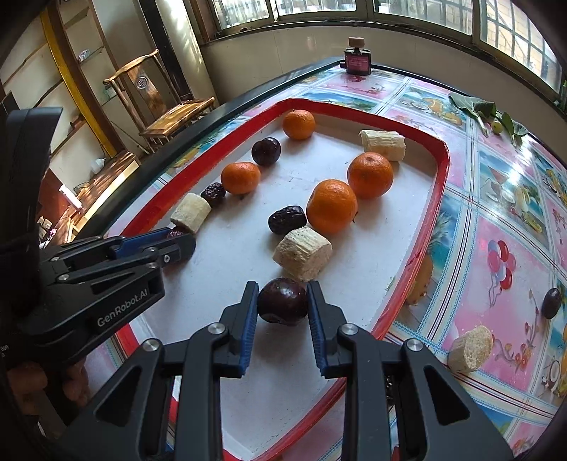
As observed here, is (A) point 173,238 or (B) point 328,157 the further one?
(B) point 328,157

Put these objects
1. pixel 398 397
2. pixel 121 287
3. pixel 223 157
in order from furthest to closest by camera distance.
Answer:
pixel 223 157, pixel 121 287, pixel 398 397

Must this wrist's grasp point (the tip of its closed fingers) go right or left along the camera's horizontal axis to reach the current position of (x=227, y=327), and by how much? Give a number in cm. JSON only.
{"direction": "left", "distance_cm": 2.2}

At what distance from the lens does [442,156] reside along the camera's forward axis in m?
0.153

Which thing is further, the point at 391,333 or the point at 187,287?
the point at 187,287

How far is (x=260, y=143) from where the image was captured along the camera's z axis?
0.635 ft

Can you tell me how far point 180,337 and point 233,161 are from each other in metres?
0.180

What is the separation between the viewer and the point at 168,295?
0.150 m

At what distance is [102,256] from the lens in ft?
0.396

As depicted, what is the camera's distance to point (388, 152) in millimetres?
167

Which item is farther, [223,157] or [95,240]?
[223,157]

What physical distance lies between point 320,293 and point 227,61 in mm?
1887

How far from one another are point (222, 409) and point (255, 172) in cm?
17.8

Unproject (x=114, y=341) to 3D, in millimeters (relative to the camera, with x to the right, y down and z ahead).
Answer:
(-143, 93, 130)

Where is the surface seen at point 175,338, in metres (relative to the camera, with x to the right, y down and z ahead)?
(-0.076, 0.075, 0.130)

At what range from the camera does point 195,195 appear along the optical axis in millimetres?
169

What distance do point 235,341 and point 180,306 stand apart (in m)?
0.094

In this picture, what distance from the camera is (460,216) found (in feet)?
0.463

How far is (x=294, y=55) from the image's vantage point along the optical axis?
1.033 meters

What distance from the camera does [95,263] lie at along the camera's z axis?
0.113 m

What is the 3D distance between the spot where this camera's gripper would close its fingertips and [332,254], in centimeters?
4.4

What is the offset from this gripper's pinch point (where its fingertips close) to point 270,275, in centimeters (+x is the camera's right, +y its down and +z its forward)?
(-0.8, -0.9, 1.6)

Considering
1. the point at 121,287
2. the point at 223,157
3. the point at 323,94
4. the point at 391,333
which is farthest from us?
the point at 323,94

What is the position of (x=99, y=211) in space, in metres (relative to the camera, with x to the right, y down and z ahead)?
(-0.273, -0.033, 0.242)

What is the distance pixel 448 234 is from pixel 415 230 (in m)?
0.032

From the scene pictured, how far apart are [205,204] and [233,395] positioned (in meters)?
0.145

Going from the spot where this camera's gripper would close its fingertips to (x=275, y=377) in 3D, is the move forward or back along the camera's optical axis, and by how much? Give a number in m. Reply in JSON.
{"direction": "back", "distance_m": 0.021}
